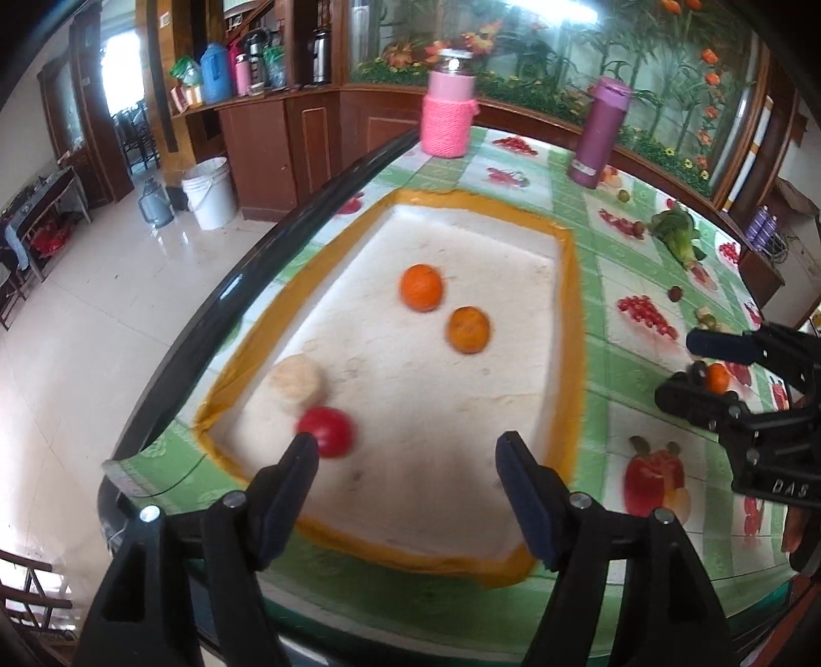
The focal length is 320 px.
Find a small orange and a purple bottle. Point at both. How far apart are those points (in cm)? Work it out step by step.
Small orange: at (468, 327), depth: about 20.1 cm
Purple bottle: at (597, 140), depth: about 36.1 cm
Difference across the image: about 43.6 cm
Depth difference = 36.1 - 20.1 = 16.0 cm
Distance = sqrt(difference across the image^2 + depth difference^2) = sqrt(43.6^2 + 16.0^2) = 46.4 cm
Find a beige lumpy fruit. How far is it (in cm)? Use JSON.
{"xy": [297, 380], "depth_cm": 16.3}
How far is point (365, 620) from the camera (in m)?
0.12
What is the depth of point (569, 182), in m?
0.43
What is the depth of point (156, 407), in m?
0.17
